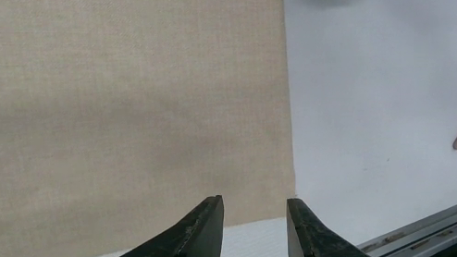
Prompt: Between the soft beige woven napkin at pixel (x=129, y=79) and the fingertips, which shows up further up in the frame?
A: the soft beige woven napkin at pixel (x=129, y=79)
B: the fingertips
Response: A

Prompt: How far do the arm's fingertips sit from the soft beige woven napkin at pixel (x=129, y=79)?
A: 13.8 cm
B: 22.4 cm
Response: A

